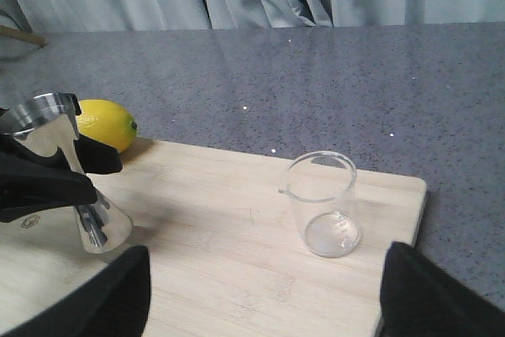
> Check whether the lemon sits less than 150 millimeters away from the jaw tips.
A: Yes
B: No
B
